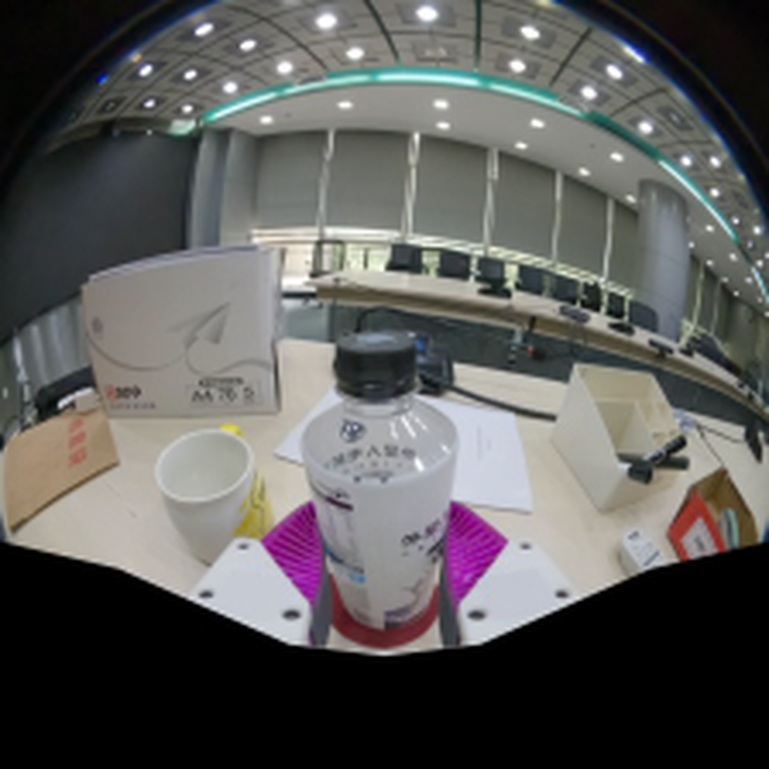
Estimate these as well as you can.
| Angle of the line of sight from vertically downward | 64° |
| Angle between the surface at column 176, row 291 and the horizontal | 88° |
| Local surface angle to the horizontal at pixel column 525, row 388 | 0° |
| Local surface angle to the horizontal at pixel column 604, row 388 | 85° |
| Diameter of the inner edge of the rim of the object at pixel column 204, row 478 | 74 mm |
